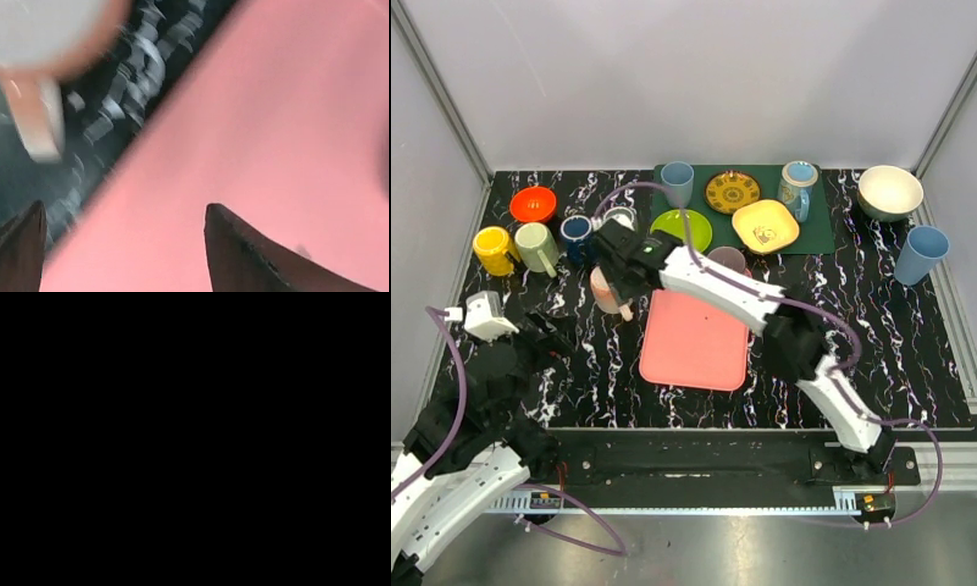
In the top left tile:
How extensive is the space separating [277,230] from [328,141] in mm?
60

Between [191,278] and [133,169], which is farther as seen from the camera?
[191,278]

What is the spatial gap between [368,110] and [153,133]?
124mm

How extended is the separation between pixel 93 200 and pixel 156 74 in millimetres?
81

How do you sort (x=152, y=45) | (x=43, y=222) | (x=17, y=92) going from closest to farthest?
1. (x=43, y=222)
2. (x=17, y=92)
3. (x=152, y=45)

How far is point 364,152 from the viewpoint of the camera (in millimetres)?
279

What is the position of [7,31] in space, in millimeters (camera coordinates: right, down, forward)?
(-64, -40, 149)

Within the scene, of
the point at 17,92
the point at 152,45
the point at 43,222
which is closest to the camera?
the point at 43,222

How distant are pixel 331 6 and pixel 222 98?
0.075 metres

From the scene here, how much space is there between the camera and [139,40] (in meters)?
0.245

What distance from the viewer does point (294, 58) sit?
10.17 inches

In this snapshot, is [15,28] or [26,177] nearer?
[15,28]

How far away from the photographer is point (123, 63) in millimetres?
246

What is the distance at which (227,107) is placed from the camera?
0.848 ft

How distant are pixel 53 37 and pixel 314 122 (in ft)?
0.548

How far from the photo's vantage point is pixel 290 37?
255mm

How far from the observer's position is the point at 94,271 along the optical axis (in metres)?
0.269

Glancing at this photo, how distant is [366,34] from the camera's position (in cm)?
26.2

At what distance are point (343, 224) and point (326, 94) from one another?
8.1 cm

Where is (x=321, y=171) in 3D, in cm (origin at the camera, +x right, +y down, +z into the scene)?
(7.3, 1.5, 27.7)

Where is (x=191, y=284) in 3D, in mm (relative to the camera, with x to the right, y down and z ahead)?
(-2, 86, 281)

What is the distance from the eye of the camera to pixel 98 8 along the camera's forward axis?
0.505 ft

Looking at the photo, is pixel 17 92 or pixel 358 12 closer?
pixel 17 92
